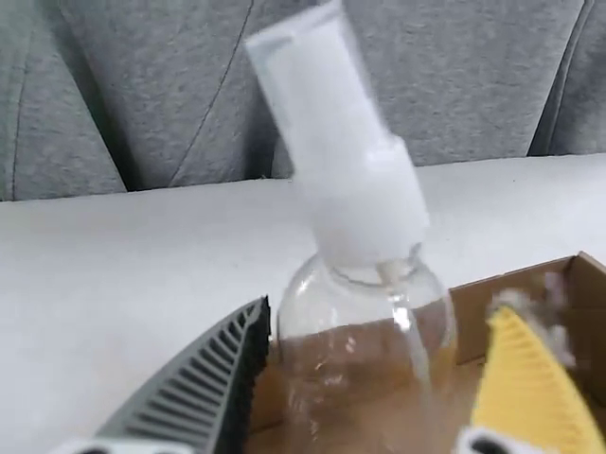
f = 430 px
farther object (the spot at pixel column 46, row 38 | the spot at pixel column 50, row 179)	The spot at pixel column 50, row 179.
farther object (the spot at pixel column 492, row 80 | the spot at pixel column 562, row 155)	The spot at pixel column 562, row 155.
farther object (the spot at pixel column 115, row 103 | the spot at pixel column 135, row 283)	The spot at pixel column 115, row 103.
